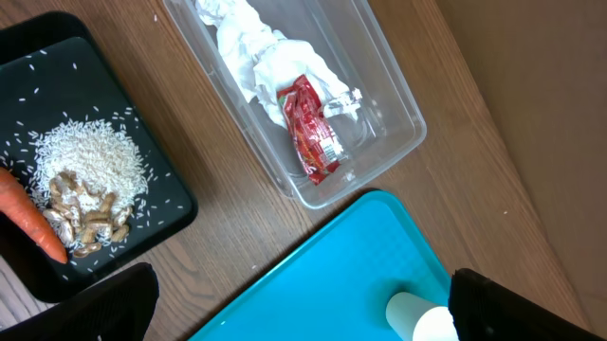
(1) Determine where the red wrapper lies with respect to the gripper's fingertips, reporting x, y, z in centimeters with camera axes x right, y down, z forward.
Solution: (1.9, -6.3, 30.2)
